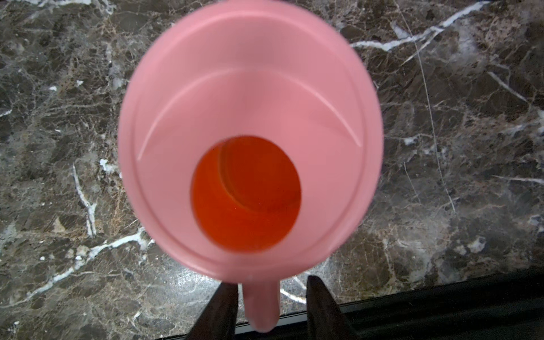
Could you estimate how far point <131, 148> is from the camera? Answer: That's 64 mm.
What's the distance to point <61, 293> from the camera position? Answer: The camera is 194 mm from point <61, 293>.
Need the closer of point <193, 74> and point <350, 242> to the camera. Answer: Point <193, 74> is the nearer one.
